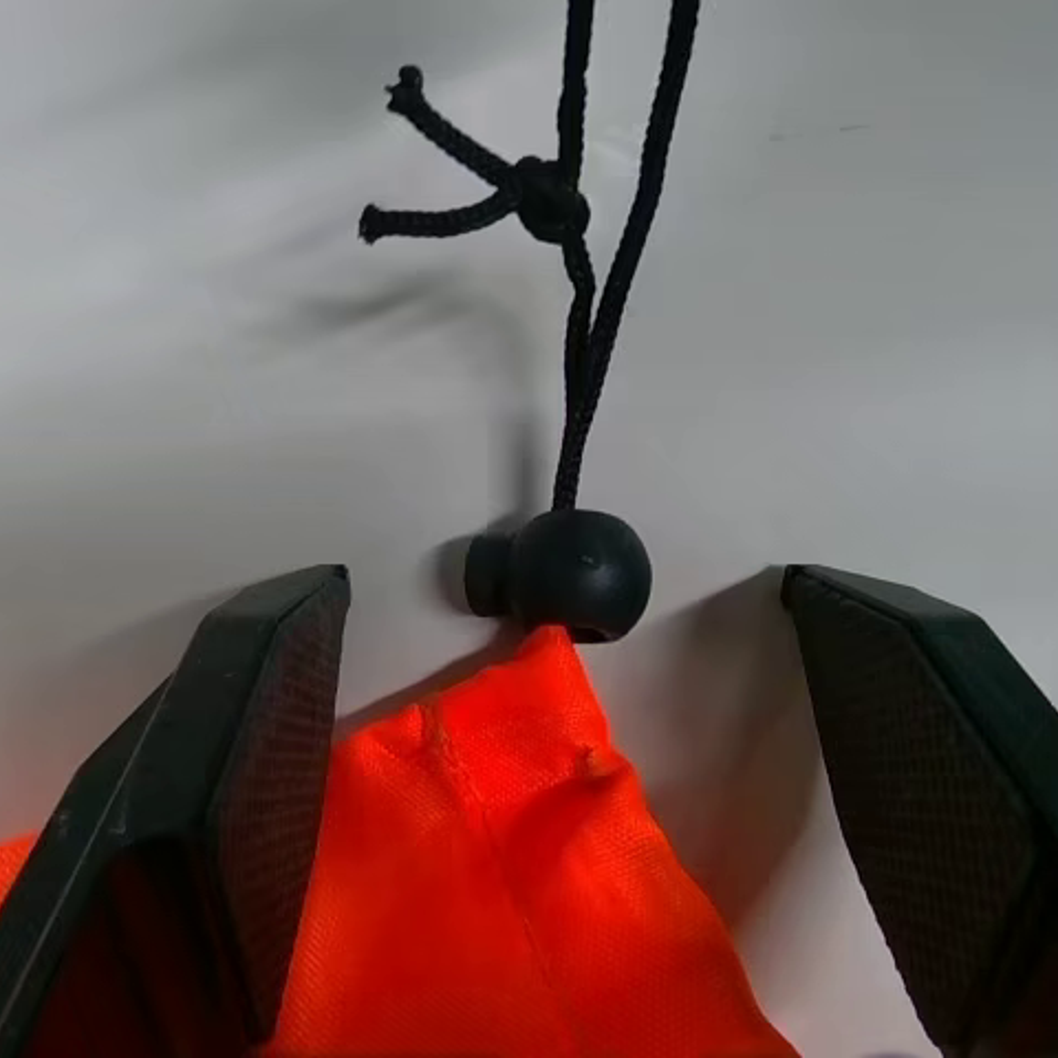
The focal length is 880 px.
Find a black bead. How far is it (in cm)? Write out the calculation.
Location: (578, 571)
Opposite edges: (470, 544), (648, 593)
Apparent size = sqrt((648 - 470)^2 + (593 - 544)^2) = 185 px
Real size: about 2.1 cm
Distance = focal length * real size / apparent size = 880 * 2.1 / 185 = 10.0 cm
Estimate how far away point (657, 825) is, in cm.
8.7
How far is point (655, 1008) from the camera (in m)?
0.079
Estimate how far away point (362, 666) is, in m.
0.098
